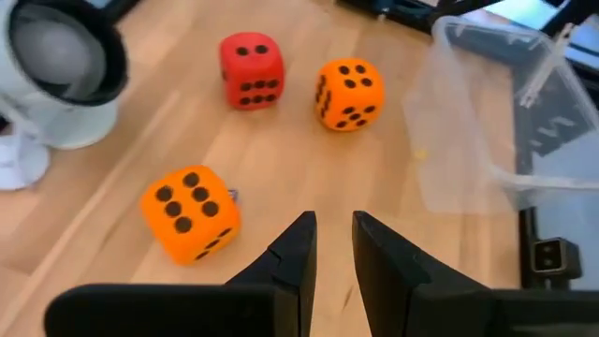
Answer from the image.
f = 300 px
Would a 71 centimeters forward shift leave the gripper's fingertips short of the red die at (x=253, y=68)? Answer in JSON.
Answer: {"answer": false}
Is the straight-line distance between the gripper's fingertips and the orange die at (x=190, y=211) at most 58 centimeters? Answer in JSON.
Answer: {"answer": true}
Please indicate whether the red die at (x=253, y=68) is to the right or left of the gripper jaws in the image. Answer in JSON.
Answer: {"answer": "left"}
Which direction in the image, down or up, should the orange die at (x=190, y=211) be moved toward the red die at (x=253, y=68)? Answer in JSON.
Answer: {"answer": "up"}
